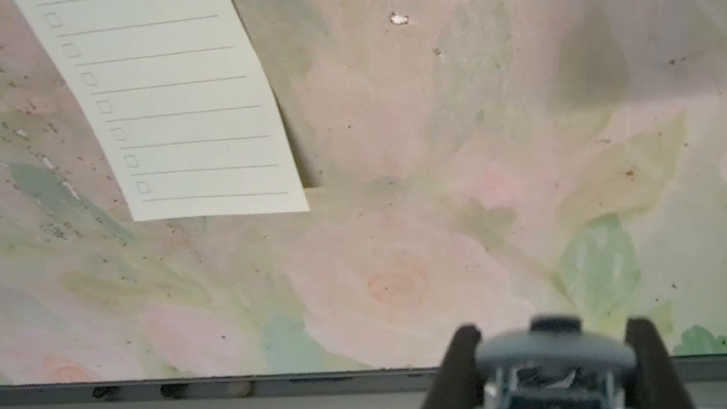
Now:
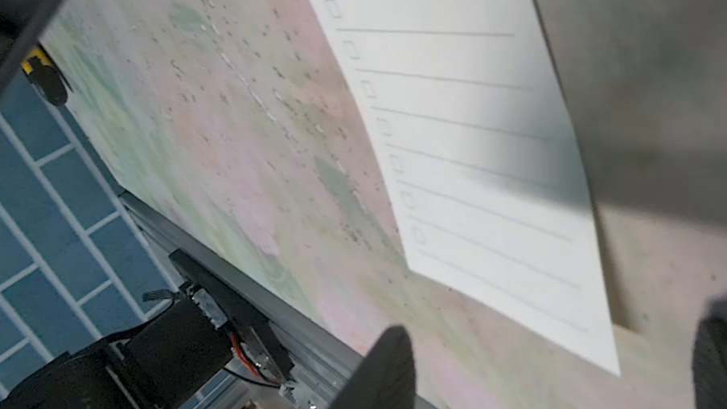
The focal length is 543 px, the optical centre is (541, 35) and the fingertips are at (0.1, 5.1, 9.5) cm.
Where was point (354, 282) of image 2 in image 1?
[55, 288]
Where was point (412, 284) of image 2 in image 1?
[132, 249]
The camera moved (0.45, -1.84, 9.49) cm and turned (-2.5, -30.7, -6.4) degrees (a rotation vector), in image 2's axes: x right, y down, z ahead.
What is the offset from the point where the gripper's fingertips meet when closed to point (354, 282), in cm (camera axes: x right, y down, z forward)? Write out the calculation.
Match in image 1: (55, 288)
Lens distortion: small
With the camera's turn undone = (55, 288) rotated by (2.5, 30.7, 6.4) degrees = (421, 174)
Shift in y = 174 - 282 = -108 px
Pixels from centre = 174 - 35 = 139 px
Depth = (focal length * move down - pixels from centre * move ahead) / shift = (543 * (-1.84) - 139 * 9.49) / (-108) = (-999.12 - 1319.11) / (-108) = -2318.23 / (-108) = 21.5 cm
Right of the camera ≈ -7.4 cm
Down from the camera ≈ 9.1 cm
Offset = (right, down, depth) - fingertips = (-7.4, 9.1, 21.5) - (0.1, 5.1, 9.5) = (-7.5, 4.0, 12.0) cm
If I closed now, would that point be between the fingertips? no
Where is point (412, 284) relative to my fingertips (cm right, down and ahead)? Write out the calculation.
Match in image 1: (132, 249)
Lens distortion: small
With the camera's turn undone = (132, 249) rotated by (2.5, 30.7, 6.4) degrees = (469, 159)
Shift in y = 159 - 284 = -125 px
Pixels from centre = 159 - 35 = 124 px
Depth = (focal length * move down - pixels from centre * move ahead) / shift = (543 * (-1.84) - 124 * 9.49) / (-125) = (-999.12 - 1176.76) / (-125) = -2175.88 / (-125) = 17.4 cm
Right of the camera ≈ -4.1 cm
Down from the camera ≈ 7.5 cm
Offset = (right, down, depth) - fingertips = (-4.1, 7.5, 17.4) - (0.1, 5.1, 9.5) = (-4.2, 2.4, 7.9) cm
If I closed now, would that point be between the fingertips? no
